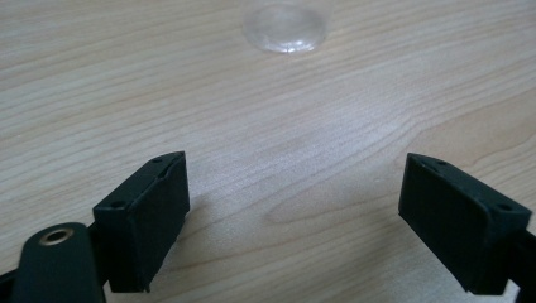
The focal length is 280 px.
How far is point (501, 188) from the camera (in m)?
0.113
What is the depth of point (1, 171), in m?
0.111
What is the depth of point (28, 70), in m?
0.138
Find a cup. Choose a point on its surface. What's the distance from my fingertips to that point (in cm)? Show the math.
Where the fingertips would meet: at (291, 169), depth ≈ 11.4 cm
Cup: at (285, 24), depth ≈ 15.5 cm
Forward = object depth − fingertip depth = 15.5 − 11.4 = 4.1 cm
Right of the fingertips ≈ 0.0 cm
Down from the fingertips ≈ -8.0 cm
Straight-line distance = √(forward² + right² + down²) = √(4.1² + 0.0² + (-8.0)²) = 9.0 cm
